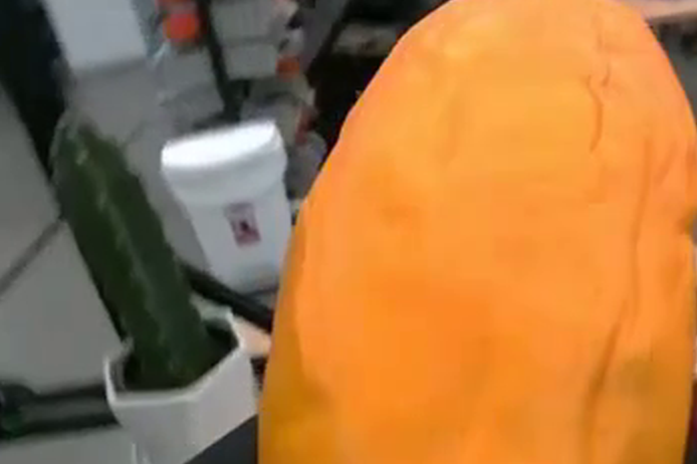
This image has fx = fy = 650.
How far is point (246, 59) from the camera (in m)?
2.450
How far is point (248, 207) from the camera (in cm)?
236.5
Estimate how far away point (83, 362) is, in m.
2.393
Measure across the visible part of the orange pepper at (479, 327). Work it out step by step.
Real span ≈ 4.7 cm
Edges: (277, 319), (694, 337)
Span in the image = √((694 − 277)² + (337 − 319)²) = 417 px
